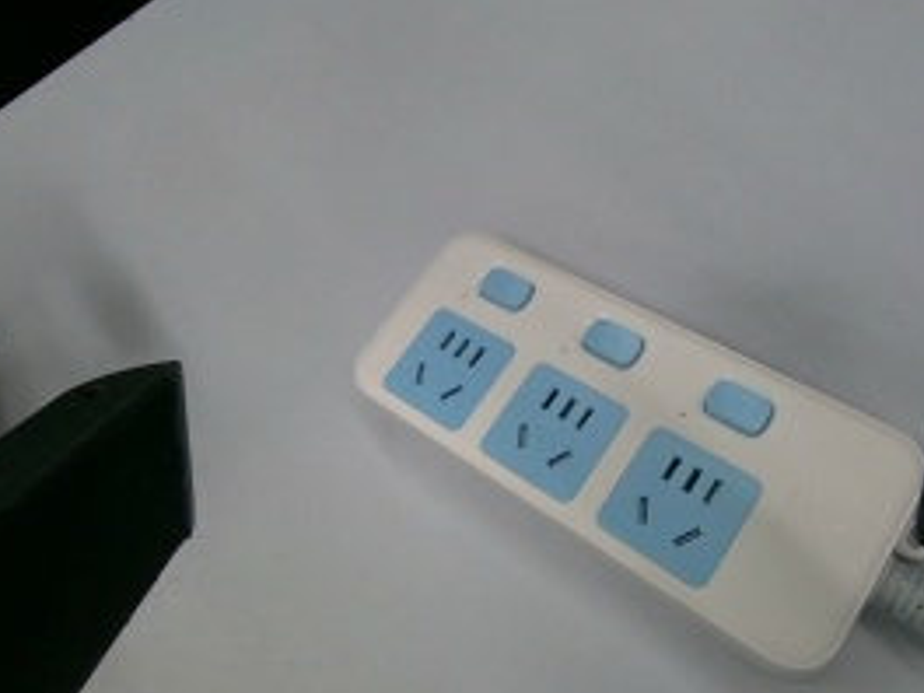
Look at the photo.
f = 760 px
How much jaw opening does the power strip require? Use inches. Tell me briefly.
I'd say 2.7 inches.

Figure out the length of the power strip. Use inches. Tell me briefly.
My estimate is 6.4 inches.

